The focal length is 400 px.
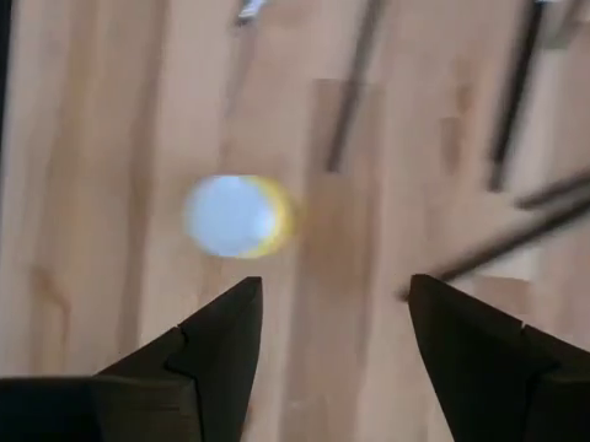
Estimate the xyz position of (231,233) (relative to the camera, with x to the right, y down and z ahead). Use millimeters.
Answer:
(-20, 4, 130)

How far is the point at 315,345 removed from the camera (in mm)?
228

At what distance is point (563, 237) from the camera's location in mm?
214

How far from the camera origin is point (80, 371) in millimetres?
240

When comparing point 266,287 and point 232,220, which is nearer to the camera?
point 232,220

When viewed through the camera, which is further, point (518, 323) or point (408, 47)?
point (408, 47)

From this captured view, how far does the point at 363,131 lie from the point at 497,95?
7.7 cm

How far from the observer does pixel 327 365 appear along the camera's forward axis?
0.227m

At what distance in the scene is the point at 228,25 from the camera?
9.11 inches

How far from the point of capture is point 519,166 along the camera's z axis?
0.217m

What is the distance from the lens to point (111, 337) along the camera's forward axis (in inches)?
9.40

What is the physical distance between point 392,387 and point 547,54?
0.205m

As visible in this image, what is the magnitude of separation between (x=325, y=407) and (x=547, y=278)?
144 millimetres

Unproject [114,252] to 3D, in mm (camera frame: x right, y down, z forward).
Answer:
(-107, 19, 239)

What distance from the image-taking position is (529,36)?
0.215m

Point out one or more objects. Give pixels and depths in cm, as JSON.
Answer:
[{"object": "brush handle", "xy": [557, 217], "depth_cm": 21.3}]

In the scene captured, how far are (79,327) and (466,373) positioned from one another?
234mm

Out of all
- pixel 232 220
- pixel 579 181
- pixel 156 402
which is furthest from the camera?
pixel 579 181
